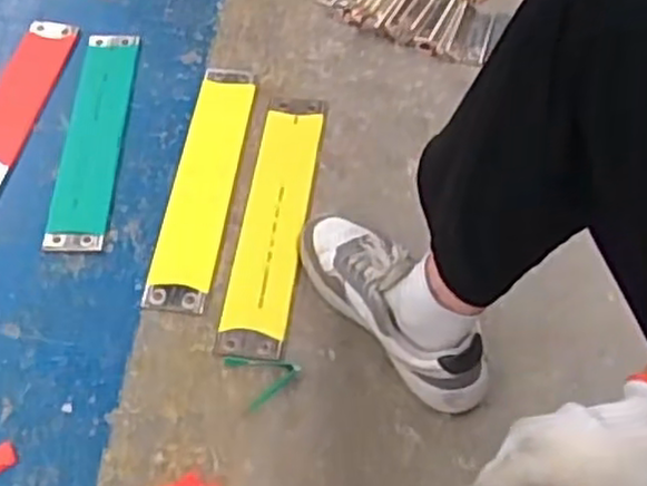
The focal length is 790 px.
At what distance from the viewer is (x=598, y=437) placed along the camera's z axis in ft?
1.35

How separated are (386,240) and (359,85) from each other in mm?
318

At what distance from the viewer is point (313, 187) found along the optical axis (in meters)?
1.04

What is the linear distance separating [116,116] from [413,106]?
423 mm

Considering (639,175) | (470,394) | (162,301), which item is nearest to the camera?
(639,175)

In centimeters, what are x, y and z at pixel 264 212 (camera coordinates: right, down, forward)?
(-7.6, -4.0, 101.1)

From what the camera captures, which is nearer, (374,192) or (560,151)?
(560,151)

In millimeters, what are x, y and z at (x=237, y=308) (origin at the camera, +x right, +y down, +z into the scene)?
(-102, 77, 928)

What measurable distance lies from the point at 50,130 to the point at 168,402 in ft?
1.50

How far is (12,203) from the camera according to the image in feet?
3.35

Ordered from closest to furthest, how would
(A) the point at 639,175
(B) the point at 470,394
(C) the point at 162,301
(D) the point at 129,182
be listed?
(A) the point at 639,175 → (B) the point at 470,394 → (C) the point at 162,301 → (D) the point at 129,182

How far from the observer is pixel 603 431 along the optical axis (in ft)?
1.36

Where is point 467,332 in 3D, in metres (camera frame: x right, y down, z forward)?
(0.146, 0.091, 0.814)

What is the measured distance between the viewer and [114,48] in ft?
3.84

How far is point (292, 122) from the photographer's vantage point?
108.8cm

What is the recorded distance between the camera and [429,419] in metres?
0.88

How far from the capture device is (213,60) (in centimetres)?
116.3

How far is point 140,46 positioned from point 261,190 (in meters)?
0.34

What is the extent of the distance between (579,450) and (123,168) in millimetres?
785

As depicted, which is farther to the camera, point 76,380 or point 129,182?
point 129,182

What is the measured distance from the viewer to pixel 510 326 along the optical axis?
36.80 inches

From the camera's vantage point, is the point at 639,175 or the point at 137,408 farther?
the point at 137,408

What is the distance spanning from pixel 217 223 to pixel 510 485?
2.146 ft
